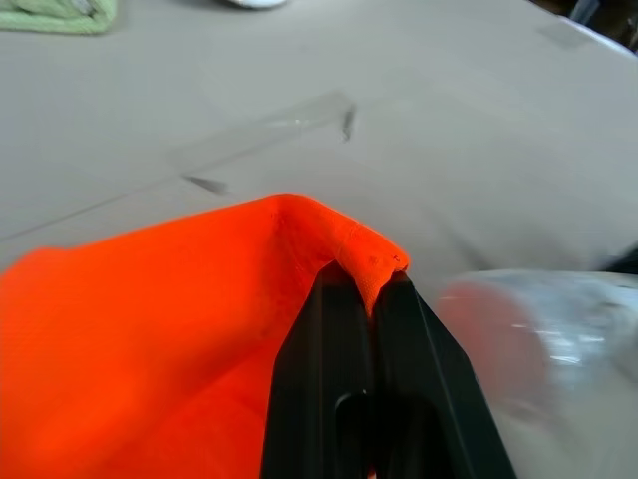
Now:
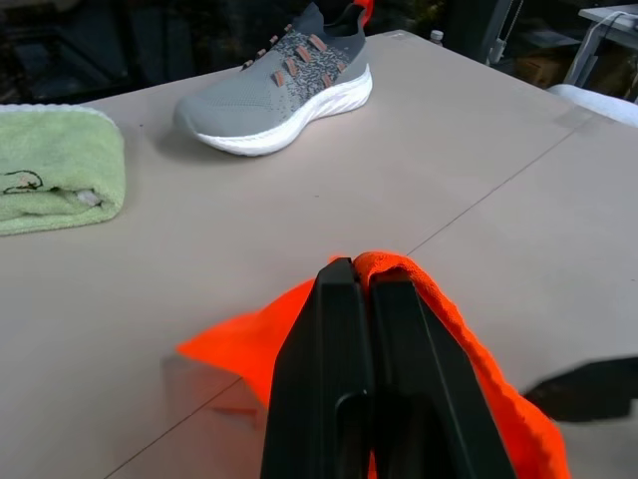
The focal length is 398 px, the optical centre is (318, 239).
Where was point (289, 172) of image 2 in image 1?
[278, 26]
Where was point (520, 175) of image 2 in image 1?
[496, 65]
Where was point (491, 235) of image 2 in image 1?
[459, 103]
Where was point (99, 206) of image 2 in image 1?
[91, 16]
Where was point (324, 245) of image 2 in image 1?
[304, 86]
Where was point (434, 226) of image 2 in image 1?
[407, 88]
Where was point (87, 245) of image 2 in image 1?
[78, 52]
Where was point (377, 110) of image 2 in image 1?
out of view
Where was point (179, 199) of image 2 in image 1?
[170, 30]
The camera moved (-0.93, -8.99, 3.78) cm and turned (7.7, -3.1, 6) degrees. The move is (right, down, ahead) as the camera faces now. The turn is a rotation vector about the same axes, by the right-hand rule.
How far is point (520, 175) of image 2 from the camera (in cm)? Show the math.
In image 1: (496, 65)
Lens distortion: small
Corrected for the turn = (496, 65) rotated by (-7.7, 3.1, -6) degrees = (496, 104)
Parallax in y = 104 − 175 = -71 px
Pixels from centre = 104 − 239 = -135 px
Depth = (focal length × move down − pixels from centre × move ahead) / parallax = (398 × (-8.99) − (-135) × 3.78) / (-71) = (-3578.02 − (-510.3)) / (-71) = -3067.72 / (-71) = 43.2 cm
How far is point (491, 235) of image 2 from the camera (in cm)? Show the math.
In image 1: (459, 103)
Lens distortion: small
Corrected for the turn = (459, 103) rotated by (-7.7, 3.1, -6) degrees = (466, 144)
Parallax in y = 144 − 235 = -91 px
Pixels from centre = 144 − 239 = -95 px
Depth = (focal length × move down − pixels from centre × move ahead) / parallax = (398 × (-8.99) − (-95) × 3.78) / (-91) = (-3578.02 − (-359.1)) / (-91) = -3218.92 / (-91) = 35.4 cm
